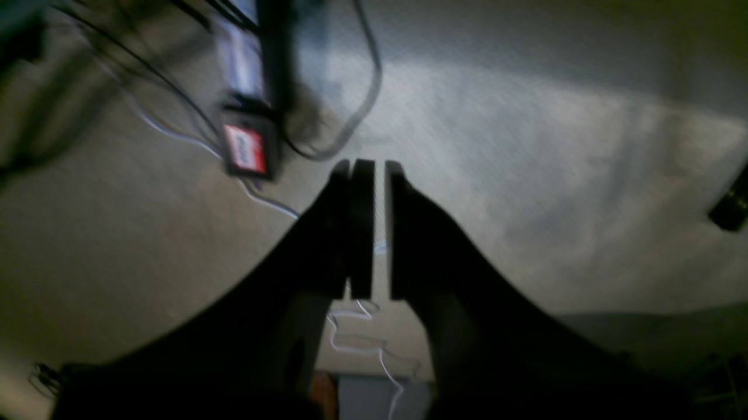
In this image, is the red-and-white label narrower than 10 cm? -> yep
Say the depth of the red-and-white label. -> approx. 55.3 cm
